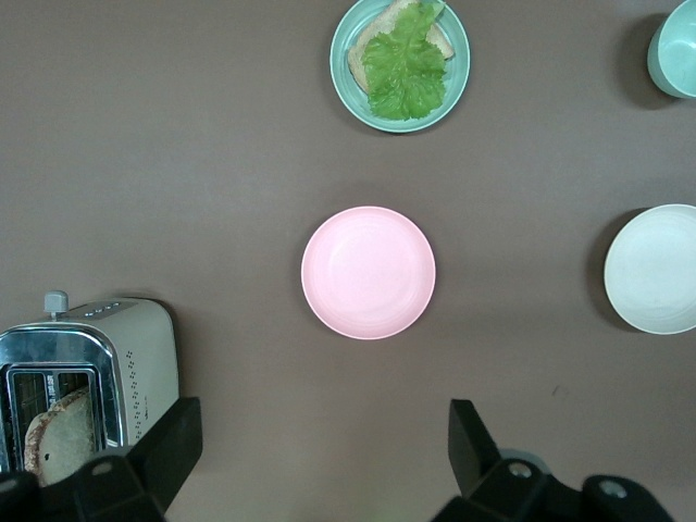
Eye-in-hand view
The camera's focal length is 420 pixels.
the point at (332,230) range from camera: 638 millimetres
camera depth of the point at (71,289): 657 millimetres
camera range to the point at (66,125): 628 millimetres
